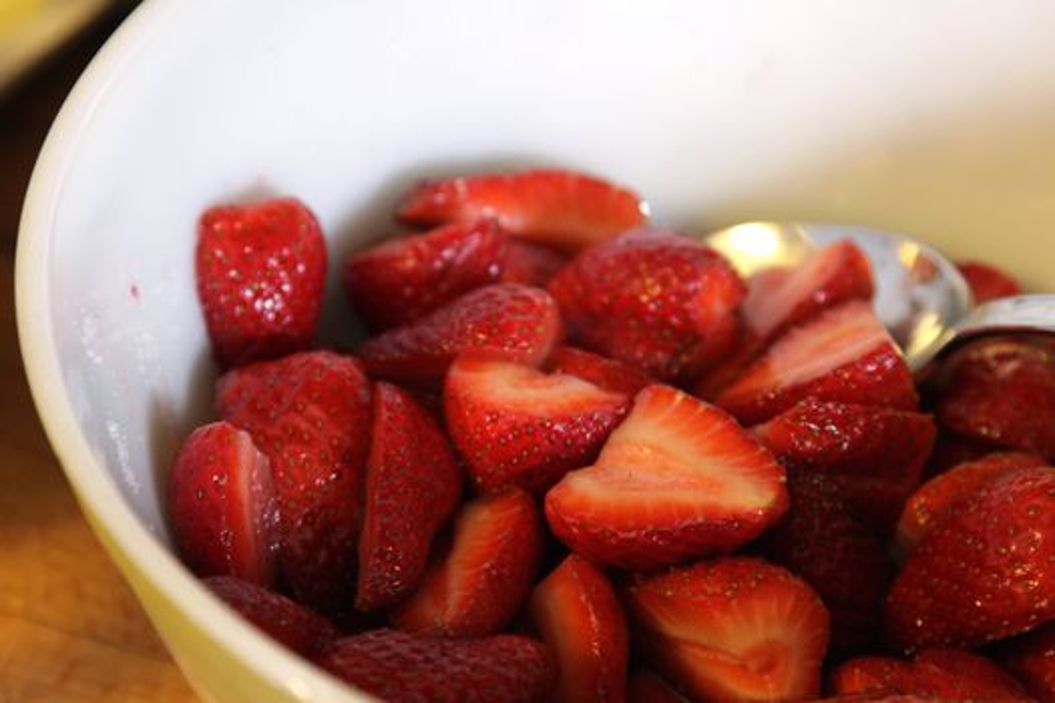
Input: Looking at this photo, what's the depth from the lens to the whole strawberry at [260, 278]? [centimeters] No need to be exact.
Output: 34
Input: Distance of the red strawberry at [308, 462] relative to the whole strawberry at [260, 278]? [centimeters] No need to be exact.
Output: 4
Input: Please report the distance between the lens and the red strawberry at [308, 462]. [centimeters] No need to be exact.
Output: 32
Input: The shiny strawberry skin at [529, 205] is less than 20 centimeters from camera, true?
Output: No.
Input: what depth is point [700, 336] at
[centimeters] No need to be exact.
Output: 37
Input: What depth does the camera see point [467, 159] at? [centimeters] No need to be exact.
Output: 39
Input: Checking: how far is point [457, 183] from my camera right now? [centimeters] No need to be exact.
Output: 38
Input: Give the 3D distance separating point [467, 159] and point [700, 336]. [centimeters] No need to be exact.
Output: 6
